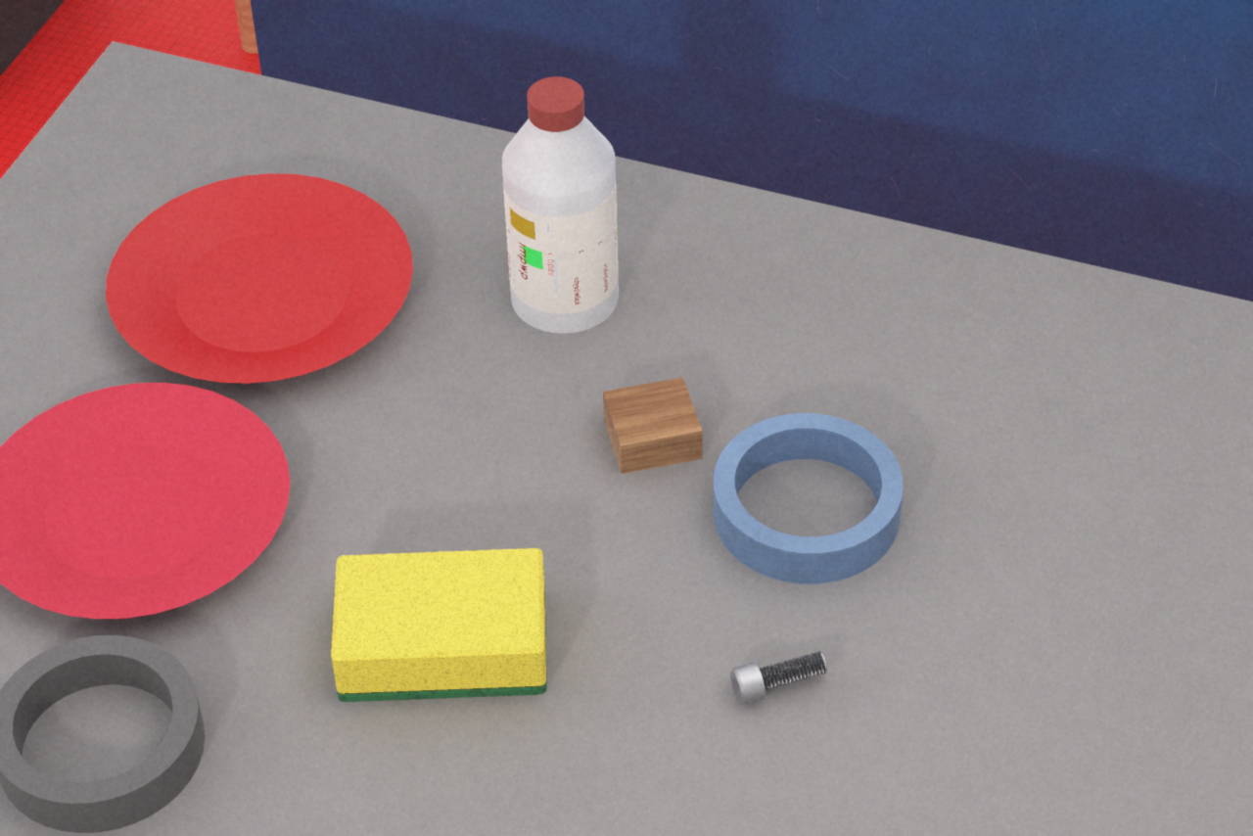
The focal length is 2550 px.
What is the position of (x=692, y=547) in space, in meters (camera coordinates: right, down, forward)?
(0.034, 0.067, 1.318)

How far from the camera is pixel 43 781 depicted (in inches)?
46.99

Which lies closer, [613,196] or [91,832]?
[91,832]

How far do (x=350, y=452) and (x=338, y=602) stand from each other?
0.138 meters

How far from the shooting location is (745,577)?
1.304m

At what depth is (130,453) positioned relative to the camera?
1365 mm

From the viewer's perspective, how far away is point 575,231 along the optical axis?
1375mm

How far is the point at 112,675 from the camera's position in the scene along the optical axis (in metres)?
1.258

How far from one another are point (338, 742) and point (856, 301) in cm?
40.6

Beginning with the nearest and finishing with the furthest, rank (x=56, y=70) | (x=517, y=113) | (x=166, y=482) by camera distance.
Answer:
1. (x=166, y=482)
2. (x=517, y=113)
3. (x=56, y=70)

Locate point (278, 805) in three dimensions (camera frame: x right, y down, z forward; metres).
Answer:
(-0.165, 0.184, 1.211)

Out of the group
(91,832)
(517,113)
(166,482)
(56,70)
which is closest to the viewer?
(91,832)

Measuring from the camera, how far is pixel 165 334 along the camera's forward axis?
1.419 m

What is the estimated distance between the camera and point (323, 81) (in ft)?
6.081

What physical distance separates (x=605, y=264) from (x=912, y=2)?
0.336m

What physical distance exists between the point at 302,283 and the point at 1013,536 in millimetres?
430

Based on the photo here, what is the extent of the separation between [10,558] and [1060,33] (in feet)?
2.374

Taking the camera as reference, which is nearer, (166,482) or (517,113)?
(166,482)

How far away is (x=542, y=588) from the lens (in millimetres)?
1257

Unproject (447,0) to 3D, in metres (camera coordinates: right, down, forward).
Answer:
(-0.123, -0.287, 1.756)

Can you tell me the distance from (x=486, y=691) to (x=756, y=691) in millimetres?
132

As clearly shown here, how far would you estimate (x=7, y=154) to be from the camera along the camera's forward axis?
2500mm

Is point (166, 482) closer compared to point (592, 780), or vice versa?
point (592, 780)
